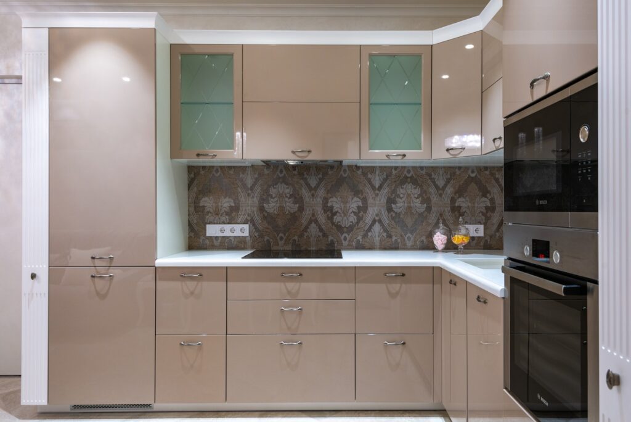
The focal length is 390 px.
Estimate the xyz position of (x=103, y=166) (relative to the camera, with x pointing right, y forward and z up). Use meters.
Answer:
(-1.21, 2.24, 0.25)

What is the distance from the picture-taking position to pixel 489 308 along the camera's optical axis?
1.59m

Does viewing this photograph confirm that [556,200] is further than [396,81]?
No

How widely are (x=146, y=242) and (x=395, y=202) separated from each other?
1.68 metres

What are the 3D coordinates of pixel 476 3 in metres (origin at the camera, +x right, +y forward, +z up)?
(1.16, 2.85, 1.50)

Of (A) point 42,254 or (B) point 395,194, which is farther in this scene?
(B) point 395,194

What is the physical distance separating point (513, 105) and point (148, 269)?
1993 mm

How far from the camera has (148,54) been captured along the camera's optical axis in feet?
7.40

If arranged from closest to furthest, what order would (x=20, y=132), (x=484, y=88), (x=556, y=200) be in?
(x=556, y=200) < (x=484, y=88) < (x=20, y=132)

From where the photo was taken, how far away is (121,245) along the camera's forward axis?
2.24 metres

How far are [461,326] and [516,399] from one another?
0.57 metres

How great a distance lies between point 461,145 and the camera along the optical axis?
2.33 meters

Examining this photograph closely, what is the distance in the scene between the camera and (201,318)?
2.26 meters

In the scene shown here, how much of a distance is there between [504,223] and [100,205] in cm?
207

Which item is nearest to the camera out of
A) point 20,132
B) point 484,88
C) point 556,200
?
point 556,200

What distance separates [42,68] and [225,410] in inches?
88.1

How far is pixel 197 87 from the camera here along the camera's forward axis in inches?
98.6

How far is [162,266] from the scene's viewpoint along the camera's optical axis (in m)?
2.25

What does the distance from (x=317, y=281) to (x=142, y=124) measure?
1.34 metres

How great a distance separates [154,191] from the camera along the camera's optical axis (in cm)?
226

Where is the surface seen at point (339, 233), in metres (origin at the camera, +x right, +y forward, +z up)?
(0.17, 2.86, -0.16)

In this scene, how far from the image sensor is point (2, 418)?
7.47 feet
